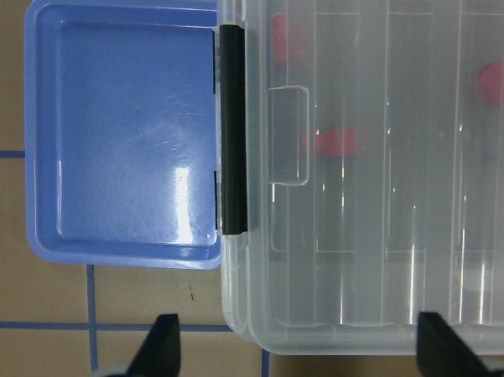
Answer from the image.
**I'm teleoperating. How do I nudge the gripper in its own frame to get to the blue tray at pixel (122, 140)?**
Left 205 mm, up 69 mm, forward 351 mm.

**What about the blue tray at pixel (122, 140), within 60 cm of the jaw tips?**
Yes.

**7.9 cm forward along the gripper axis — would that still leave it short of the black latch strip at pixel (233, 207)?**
Yes.

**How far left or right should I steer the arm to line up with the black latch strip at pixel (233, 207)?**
Left 44 mm.

